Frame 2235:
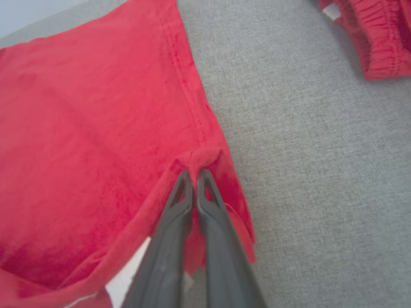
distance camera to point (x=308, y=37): 17 cm
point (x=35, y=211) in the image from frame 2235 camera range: 16 cm
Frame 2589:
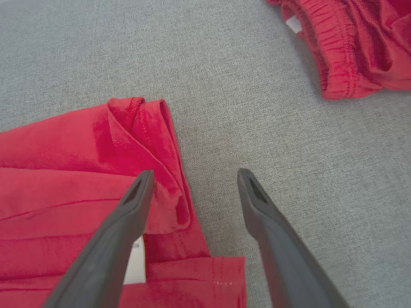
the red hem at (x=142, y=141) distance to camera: 15 cm
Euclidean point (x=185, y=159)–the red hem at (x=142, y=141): 3 cm
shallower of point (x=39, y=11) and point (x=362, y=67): point (x=362, y=67)
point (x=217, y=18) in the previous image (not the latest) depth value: 21 cm
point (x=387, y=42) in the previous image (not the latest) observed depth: 13 cm
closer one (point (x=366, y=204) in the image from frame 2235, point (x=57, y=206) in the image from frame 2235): point (x=366, y=204) in the image from frame 2235
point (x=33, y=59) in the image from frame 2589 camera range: 20 cm
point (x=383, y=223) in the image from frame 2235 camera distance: 11 cm
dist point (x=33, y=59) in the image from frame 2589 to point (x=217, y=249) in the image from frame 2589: 24 cm
